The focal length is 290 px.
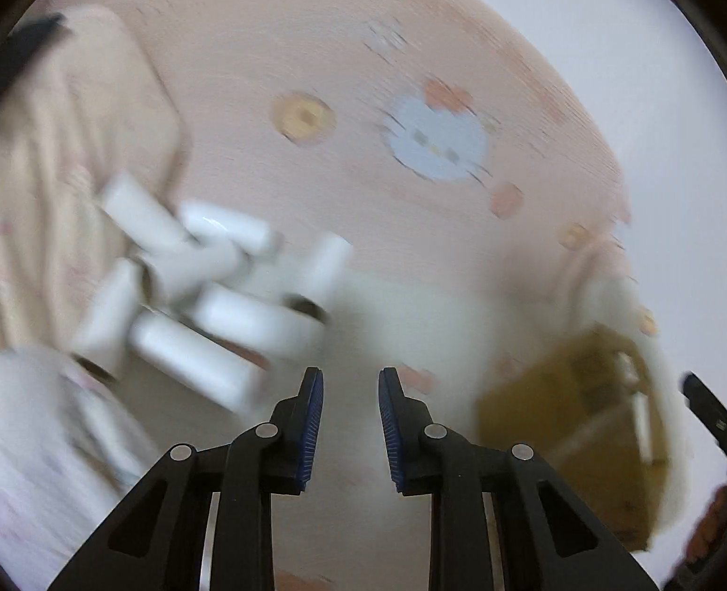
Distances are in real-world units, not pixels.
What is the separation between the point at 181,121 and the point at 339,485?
439 mm

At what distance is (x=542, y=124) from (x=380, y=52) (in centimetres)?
29.1

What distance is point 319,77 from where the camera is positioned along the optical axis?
0.27 m

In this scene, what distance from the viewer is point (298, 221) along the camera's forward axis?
0.35 m

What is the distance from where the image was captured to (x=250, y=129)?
28.8 cm

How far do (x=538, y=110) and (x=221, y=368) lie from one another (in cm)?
54.9

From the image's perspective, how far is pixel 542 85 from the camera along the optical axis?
0.31m

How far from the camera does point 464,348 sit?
39.8cm

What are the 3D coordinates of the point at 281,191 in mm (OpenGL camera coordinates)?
(-100, 128, -331)

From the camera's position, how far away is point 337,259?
32.1 cm

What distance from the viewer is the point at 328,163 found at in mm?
338

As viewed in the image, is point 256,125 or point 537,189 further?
point 537,189

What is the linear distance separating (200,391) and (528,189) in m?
0.55

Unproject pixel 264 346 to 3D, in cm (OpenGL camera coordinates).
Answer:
(-8.7, -4.5, -24.3)

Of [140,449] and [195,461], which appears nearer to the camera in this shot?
[195,461]

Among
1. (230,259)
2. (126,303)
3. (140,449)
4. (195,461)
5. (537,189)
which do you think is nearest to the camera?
(195,461)

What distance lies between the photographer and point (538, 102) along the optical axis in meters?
0.33

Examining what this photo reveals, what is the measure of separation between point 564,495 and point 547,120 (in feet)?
1.72

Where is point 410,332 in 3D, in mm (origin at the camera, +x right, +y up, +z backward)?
(60, -47, -366)

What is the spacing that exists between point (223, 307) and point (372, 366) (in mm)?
169

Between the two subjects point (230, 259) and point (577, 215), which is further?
point (577, 215)

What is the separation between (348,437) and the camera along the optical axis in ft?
0.82

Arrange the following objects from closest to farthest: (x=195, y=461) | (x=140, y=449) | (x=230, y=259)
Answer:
(x=195, y=461)
(x=140, y=449)
(x=230, y=259)
